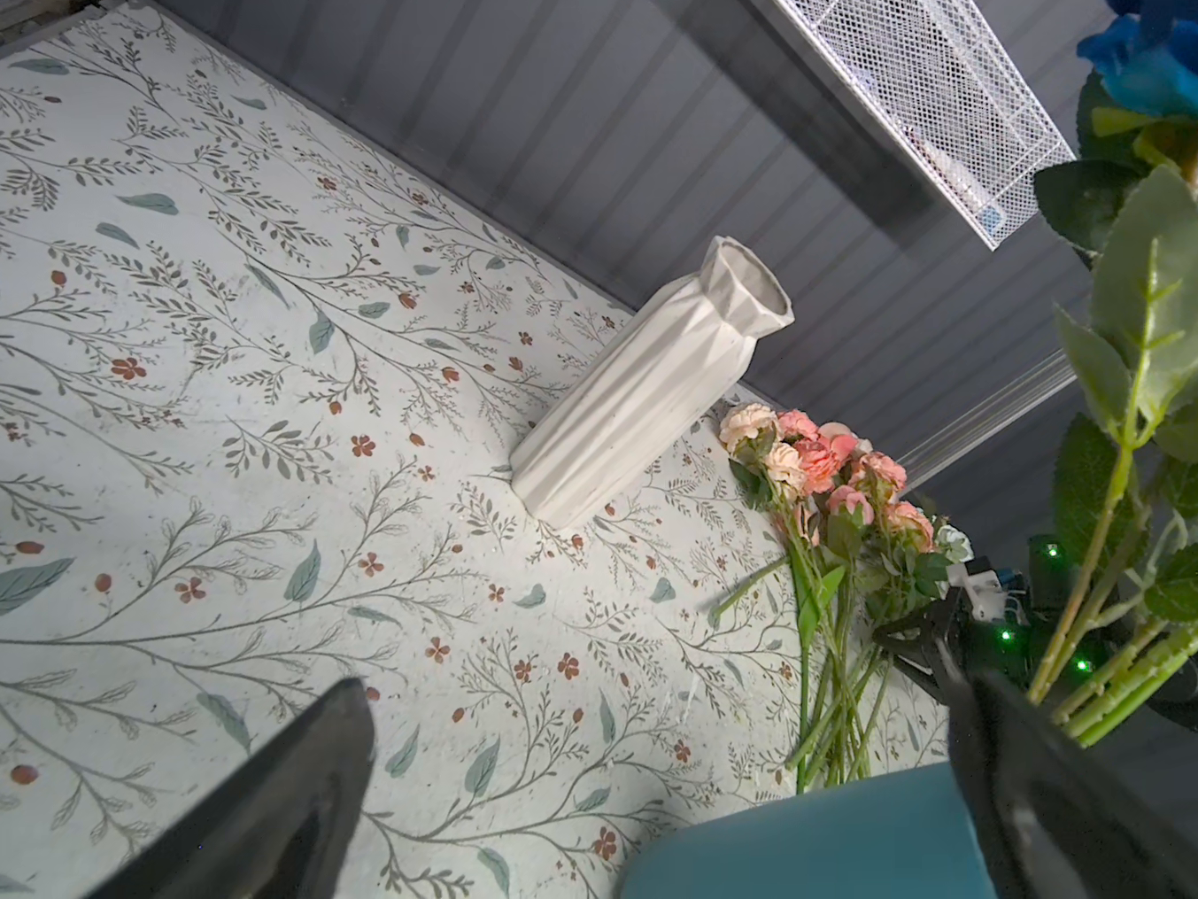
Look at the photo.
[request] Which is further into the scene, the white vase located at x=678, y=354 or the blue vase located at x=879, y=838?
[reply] The white vase.
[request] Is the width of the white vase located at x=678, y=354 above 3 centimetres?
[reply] Yes.
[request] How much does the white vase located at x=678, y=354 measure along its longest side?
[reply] 9.6 inches.
